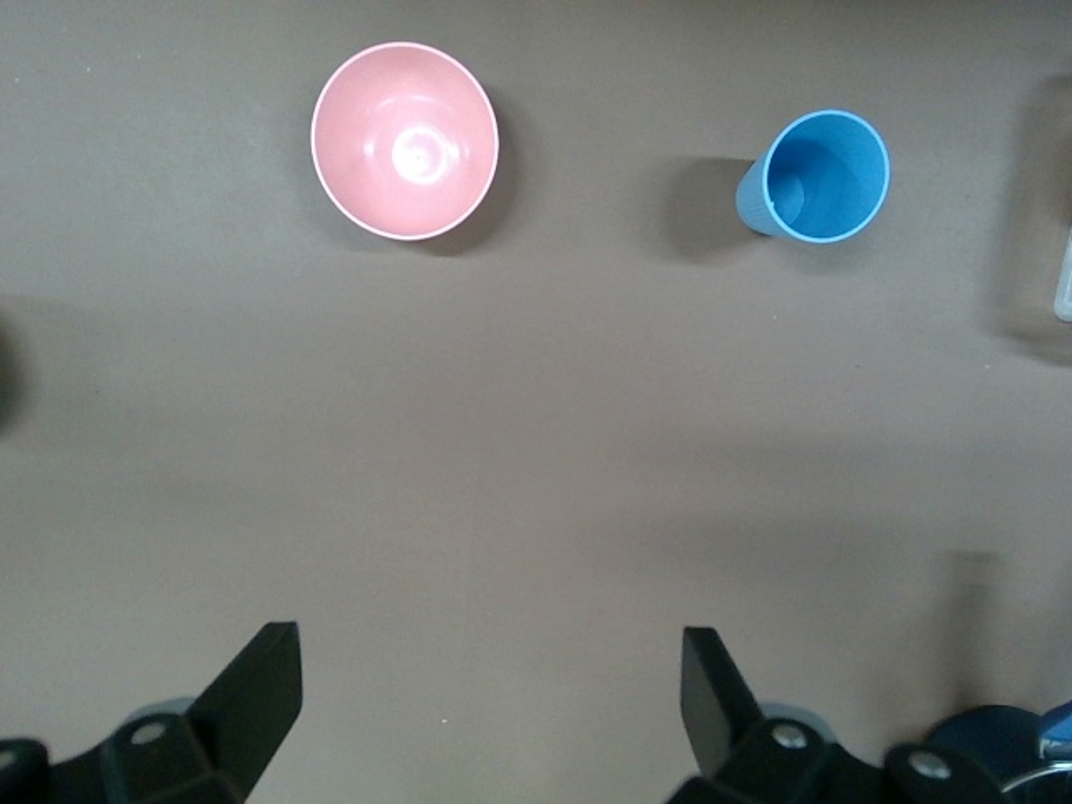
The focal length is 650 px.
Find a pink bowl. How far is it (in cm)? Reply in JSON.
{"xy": [404, 118], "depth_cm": 49.8}
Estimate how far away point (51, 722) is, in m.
0.608
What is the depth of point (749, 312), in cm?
53.6
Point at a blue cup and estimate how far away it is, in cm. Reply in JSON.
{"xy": [816, 188], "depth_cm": 49.7}
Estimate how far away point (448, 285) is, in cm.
53.4
